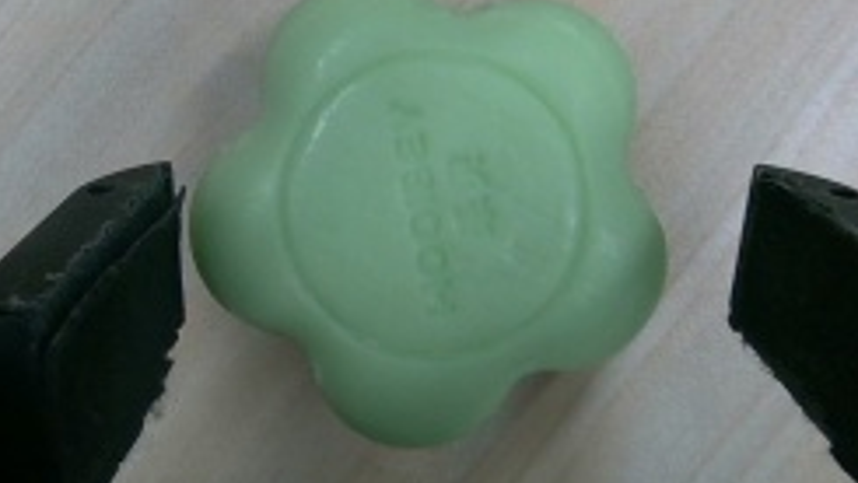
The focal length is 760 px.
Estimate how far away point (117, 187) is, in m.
0.088
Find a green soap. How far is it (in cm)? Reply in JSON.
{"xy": [425, 229], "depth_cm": 9.6}
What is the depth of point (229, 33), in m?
0.134
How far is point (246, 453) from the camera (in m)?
0.132
